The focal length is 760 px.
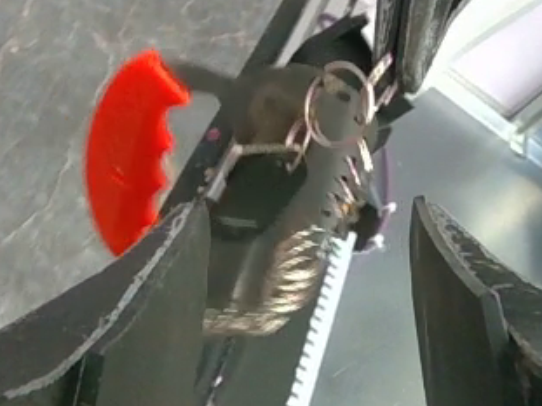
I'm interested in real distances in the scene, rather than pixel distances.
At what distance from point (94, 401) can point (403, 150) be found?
0.688m

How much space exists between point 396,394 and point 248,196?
0.413 meters

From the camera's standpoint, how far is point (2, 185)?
1.620 ft

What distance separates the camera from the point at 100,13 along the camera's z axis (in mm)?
619

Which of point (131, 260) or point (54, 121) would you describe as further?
point (54, 121)

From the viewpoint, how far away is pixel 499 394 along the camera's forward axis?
0.079 metres

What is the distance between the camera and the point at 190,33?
0.666 meters

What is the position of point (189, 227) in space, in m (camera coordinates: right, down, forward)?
(-0.014, 0.004, 0.129)

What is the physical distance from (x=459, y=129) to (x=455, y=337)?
750 millimetres

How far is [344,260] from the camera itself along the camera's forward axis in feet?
2.027

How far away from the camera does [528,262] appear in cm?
75.5

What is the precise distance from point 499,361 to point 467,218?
0.684 m

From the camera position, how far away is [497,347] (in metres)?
0.080

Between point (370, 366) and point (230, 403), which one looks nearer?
point (230, 403)

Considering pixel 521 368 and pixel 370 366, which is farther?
pixel 370 366

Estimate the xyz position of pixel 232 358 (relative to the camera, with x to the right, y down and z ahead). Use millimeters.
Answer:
(-24, 101, 515)

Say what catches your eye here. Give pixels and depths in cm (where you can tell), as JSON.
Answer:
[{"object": "ring", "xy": [333, 100]}, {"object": "chain", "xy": [272, 286]}, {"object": "red tag", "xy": [133, 147], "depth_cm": 23.7}]

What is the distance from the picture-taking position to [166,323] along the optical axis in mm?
107
